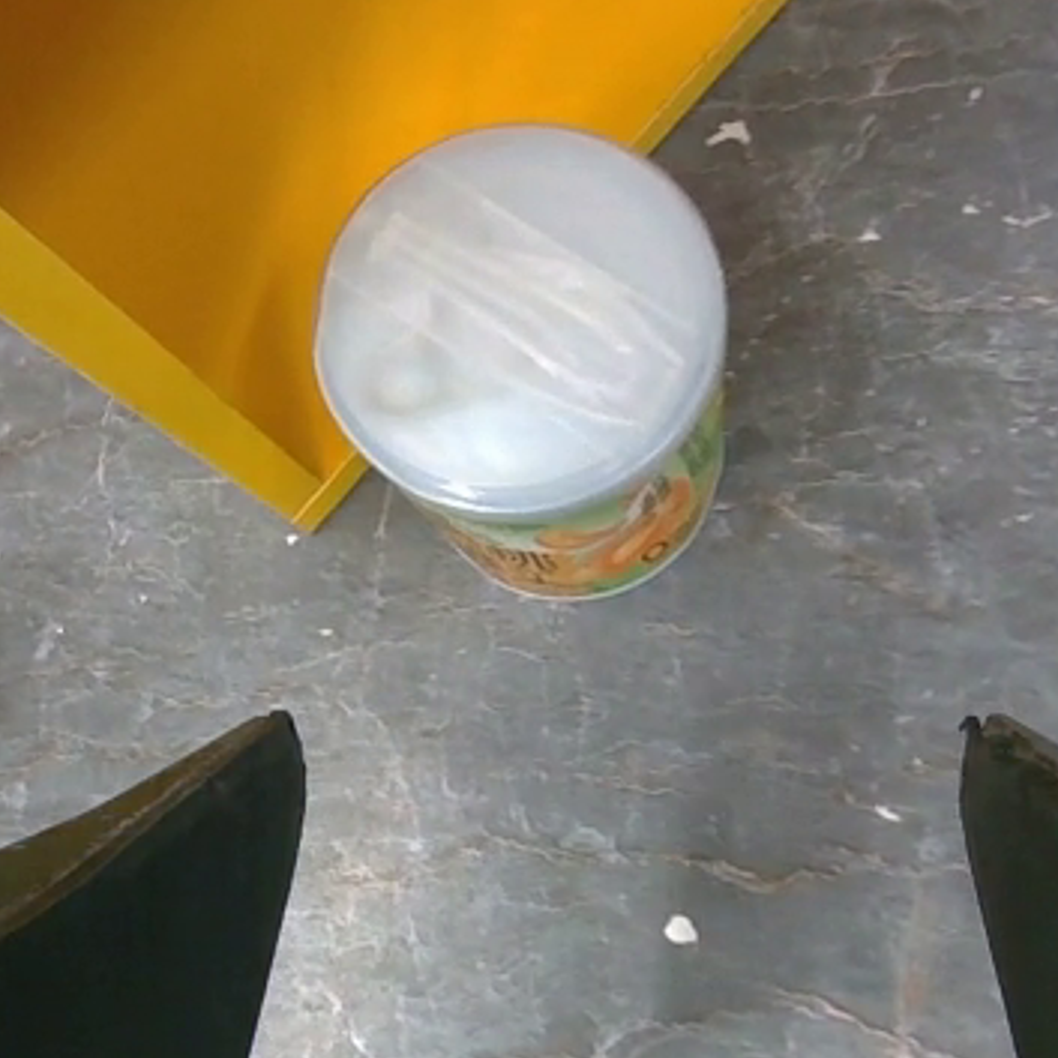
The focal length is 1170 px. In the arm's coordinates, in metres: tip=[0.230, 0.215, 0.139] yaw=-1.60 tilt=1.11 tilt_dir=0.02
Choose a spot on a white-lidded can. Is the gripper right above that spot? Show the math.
White-lidded can: at (526, 304)
Spot straight below the gripper: (681, 815)
Offset right in the image: about -0.022 m
Offset up in the image: about 0.084 m
Image right, in the arm's axes = (cos(yaw), sin(yaw)) = (cos(-1.60), sin(-1.60)) = (-0.029, -1.000)
Image up, in the arm's axes = (-sin(yaw), cos(yaw)) = (1.000, -0.029)
Move = offset right * image right + offset up * image up = -0.022 * (-0.029, -1.000) + 0.084 * (1.000, -0.029) = (0.085, 0.020) m
Target = tip + move = (0.230, 0.215) + (0.085, 0.020) = (0.315, 0.235) m
Distance to move = sqrt(0.085^2 + 0.020^2) = 0.087 m
Lined up (within 0.02 m)? 0.087 >= 0.02, so no
